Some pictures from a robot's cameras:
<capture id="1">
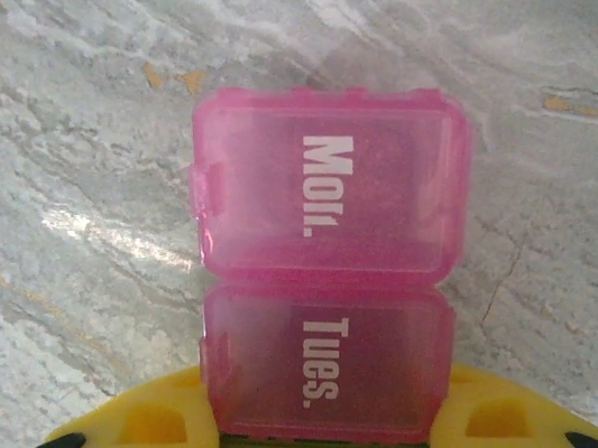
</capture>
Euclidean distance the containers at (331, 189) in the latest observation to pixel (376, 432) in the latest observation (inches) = 1.6
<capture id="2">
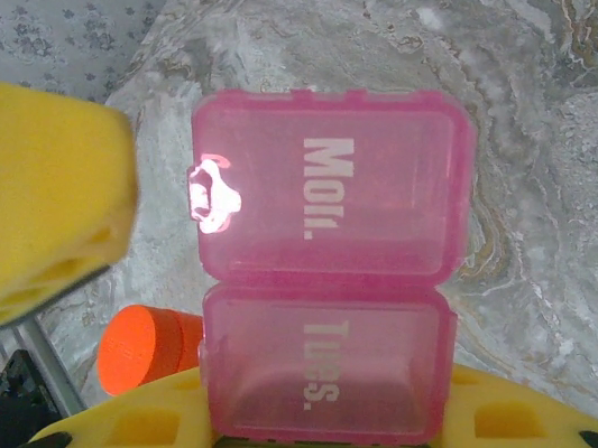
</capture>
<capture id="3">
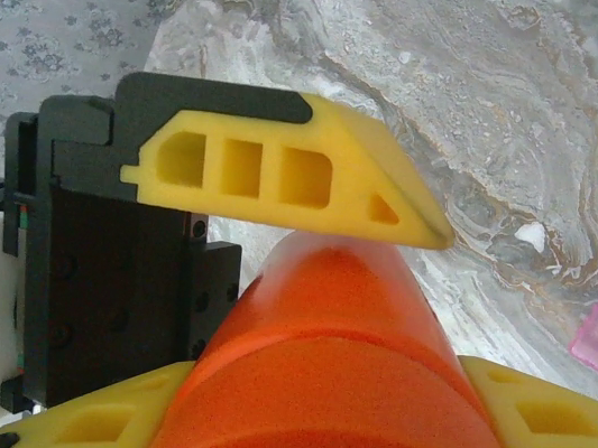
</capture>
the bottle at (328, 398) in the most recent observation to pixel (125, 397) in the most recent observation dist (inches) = 1.7
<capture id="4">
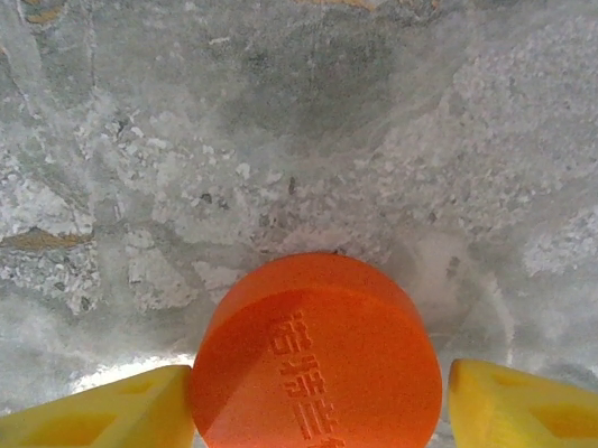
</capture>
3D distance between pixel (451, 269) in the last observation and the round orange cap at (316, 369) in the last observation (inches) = 1.5
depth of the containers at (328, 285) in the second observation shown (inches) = 2.7
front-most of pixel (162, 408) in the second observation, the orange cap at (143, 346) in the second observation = pixel (162, 408) in the second observation
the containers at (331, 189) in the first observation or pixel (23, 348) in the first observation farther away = pixel (23, 348) in the first observation
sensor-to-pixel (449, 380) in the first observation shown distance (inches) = 2.9
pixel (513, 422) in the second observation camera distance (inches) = 2.8
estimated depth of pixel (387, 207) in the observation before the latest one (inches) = 3.2
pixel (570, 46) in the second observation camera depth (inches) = 10.6
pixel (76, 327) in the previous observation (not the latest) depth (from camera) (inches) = 4.2
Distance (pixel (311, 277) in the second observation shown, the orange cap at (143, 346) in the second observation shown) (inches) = 7.9
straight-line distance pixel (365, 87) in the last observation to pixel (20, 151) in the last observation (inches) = 2.9
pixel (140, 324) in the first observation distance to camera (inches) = 3.8
